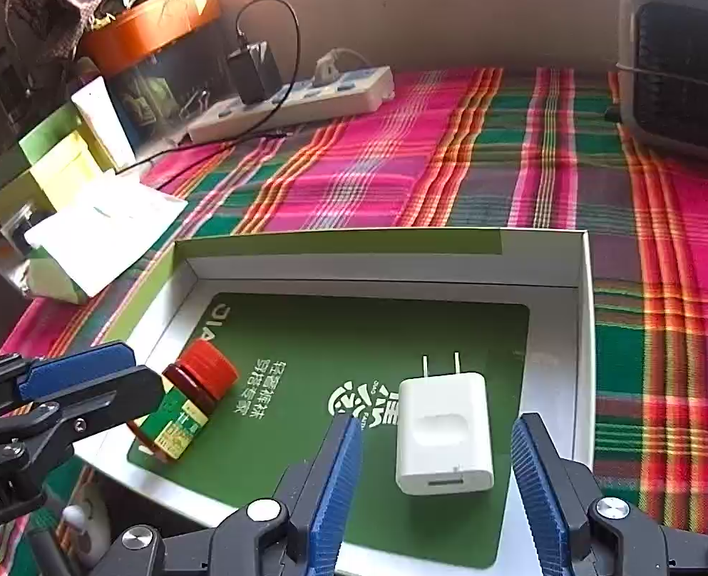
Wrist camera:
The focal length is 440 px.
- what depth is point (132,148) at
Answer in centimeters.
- 61.0 centimeters
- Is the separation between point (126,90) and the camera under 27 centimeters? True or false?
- false
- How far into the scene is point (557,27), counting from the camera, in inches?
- 15.6 inches
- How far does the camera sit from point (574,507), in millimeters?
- 69 millimeters
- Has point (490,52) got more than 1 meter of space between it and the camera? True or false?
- false
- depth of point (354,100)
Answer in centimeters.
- 41.3 centimeters
